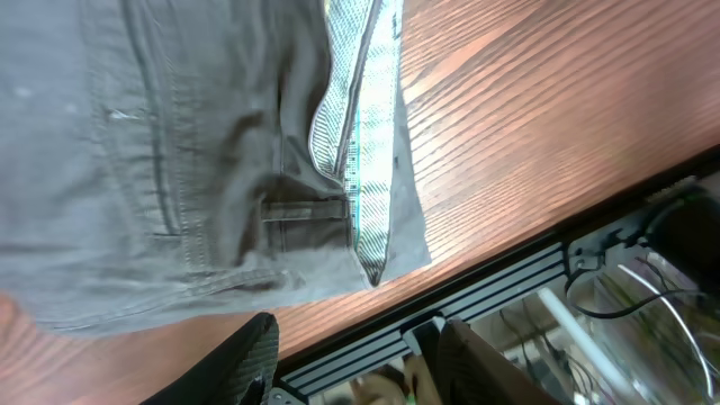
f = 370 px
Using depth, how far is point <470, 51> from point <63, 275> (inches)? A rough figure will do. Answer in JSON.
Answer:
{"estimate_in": 11}
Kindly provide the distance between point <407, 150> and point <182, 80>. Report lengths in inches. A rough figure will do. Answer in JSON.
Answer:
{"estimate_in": 6}
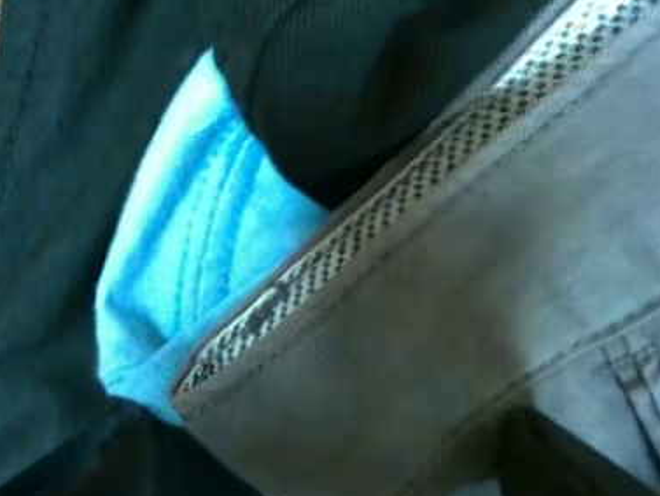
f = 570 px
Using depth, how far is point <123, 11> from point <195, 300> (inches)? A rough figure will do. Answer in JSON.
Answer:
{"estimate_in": 2}
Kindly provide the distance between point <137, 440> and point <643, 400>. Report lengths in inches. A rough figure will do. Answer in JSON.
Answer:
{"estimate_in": 3}
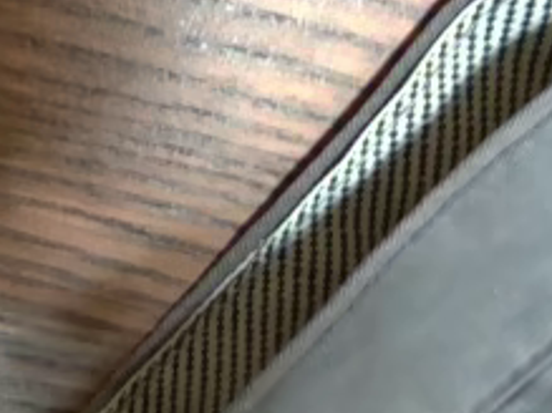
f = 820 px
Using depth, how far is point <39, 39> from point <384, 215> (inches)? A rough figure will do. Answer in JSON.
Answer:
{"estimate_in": 2}
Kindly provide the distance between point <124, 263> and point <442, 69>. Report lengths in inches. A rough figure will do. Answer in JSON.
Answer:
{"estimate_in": 2}
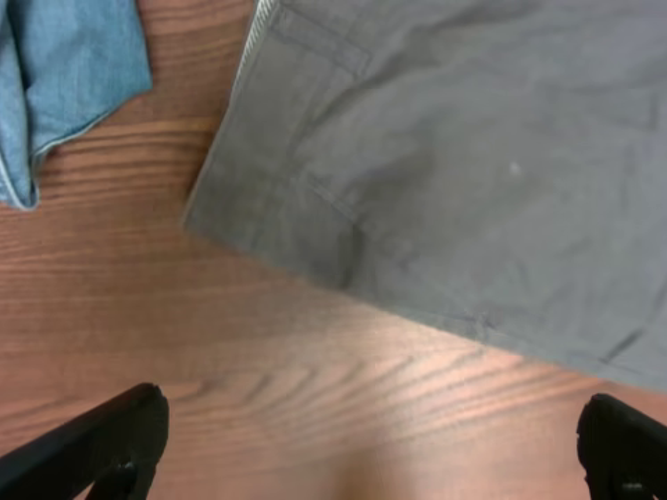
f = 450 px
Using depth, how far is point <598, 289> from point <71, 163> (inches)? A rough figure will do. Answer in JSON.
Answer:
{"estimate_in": 13}
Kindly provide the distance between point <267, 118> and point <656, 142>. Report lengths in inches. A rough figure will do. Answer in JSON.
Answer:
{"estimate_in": 9}
